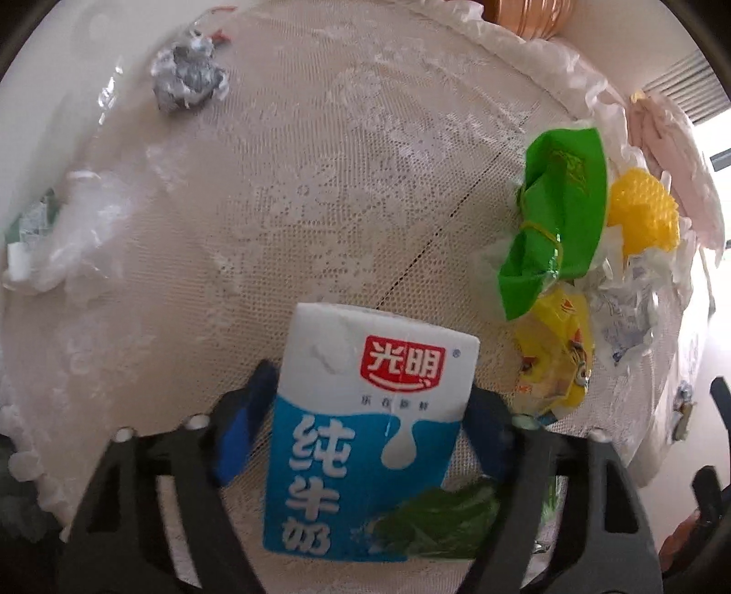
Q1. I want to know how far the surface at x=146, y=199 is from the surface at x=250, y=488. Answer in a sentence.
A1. The surface at x=250, y=488 lies at a distance from the surface at x=146, y=199 of about 16.3 cm.

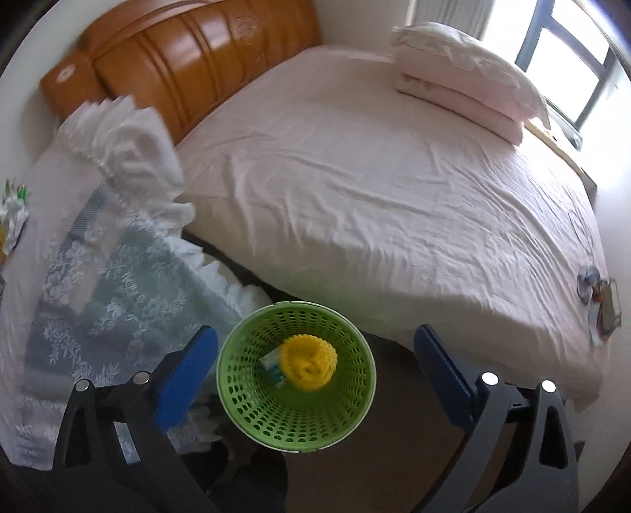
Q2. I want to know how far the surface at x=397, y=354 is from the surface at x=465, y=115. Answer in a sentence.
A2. The surface at x=465, y=115 lies at a distance from the surface at x=397, y=354 of about 104.0 cm.

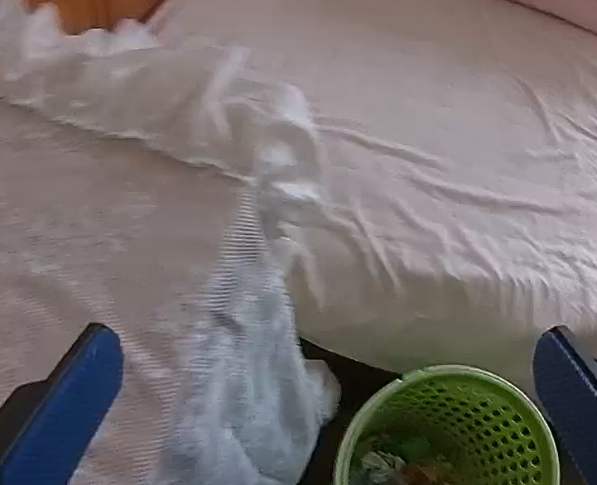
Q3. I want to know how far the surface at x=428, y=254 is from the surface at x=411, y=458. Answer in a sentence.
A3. The surface at x=411, y=458 lies at a distance from the surface at x=428, y=254 of about 31.5 cm.

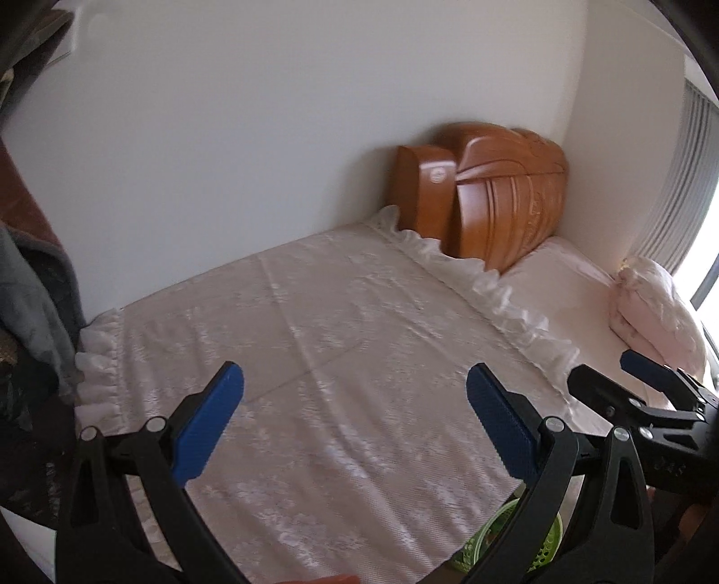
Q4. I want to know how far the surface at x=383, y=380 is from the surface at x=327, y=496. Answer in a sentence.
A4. The surface at x=327, y=496 lies at a distance from the surface at x=383, y=380 of about 16.5 cm.

